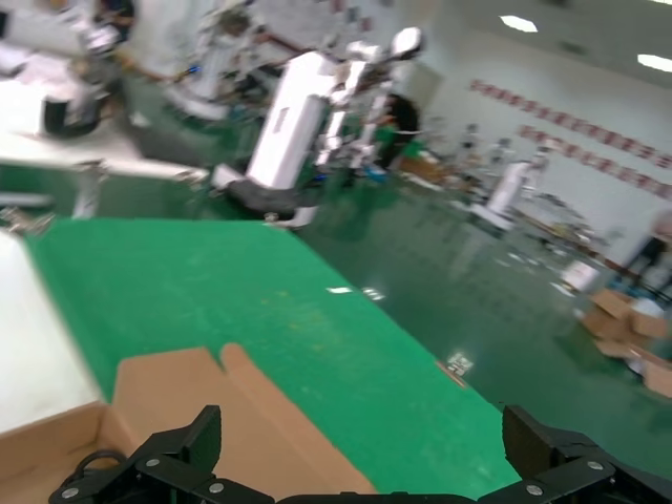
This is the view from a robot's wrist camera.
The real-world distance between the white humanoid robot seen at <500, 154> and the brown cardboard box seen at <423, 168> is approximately 1.095 meters.
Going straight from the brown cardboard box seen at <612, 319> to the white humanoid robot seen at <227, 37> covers 4.648 meters.
